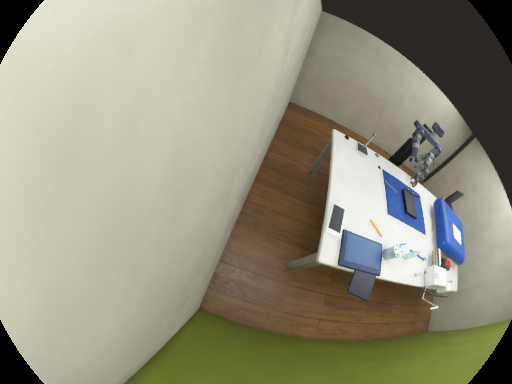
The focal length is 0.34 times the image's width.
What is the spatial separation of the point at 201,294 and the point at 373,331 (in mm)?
2118

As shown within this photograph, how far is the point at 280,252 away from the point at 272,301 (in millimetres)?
507

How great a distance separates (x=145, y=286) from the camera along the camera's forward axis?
0.215 metres

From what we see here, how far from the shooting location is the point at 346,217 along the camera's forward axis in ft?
3.689

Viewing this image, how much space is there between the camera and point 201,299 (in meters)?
1.226

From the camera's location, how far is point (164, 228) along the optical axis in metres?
0.239

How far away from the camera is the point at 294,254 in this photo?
1.675 metres

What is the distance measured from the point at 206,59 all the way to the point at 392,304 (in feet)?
9.484

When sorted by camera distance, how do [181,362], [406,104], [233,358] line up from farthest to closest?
[406,104]
[233,358]
[181,362]

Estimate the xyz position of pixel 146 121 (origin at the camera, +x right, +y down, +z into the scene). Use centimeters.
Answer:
(-9.7, -6.3, 12.3)

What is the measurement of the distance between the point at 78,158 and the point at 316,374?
106.5 centimetres

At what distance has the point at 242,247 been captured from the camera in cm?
162.6

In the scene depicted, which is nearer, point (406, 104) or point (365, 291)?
point (365, 291)

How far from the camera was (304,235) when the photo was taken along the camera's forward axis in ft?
5.895

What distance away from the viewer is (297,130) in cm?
265.7

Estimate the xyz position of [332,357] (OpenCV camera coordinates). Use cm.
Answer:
(52.9, 114.3, 71.0)

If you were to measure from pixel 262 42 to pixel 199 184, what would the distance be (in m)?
0.346

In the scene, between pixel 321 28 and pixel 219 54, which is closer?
pixel 219 54

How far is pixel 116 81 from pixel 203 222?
434mm

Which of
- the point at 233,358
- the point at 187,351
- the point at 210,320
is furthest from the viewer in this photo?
the point at 210,320

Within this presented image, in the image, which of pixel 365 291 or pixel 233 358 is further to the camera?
pixel 365 291

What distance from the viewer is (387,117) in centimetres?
245.8

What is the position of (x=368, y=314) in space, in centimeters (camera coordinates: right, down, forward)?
(136.7, 148.8, 140.0)
